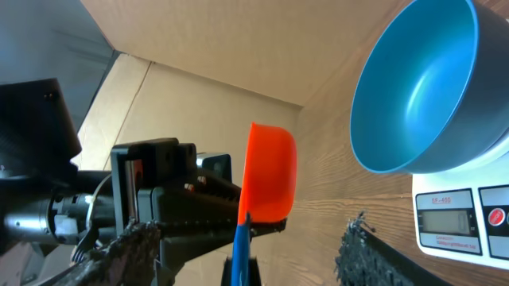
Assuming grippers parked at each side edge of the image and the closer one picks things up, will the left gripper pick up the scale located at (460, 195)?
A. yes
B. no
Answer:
B
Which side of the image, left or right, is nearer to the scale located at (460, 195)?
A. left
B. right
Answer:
B
